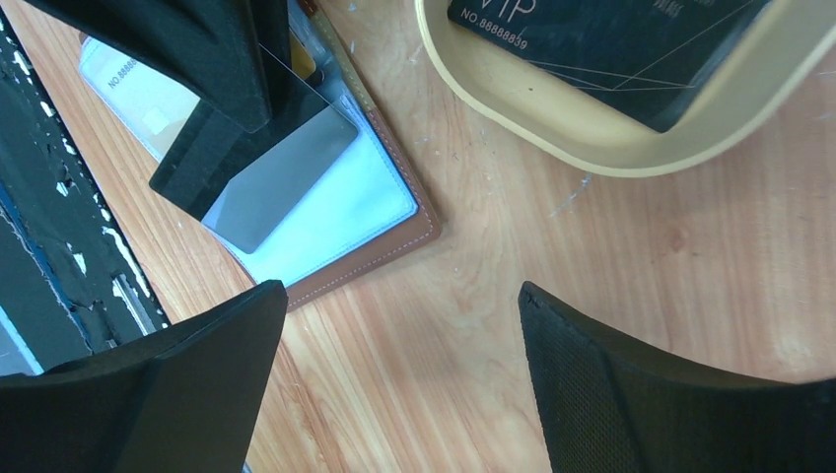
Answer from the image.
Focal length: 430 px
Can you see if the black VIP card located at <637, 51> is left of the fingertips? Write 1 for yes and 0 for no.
0

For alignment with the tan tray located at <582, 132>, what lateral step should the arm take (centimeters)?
6.8cm right.

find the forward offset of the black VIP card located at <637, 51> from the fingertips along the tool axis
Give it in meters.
0.051m.

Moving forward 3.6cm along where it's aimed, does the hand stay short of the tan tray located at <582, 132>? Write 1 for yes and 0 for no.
1

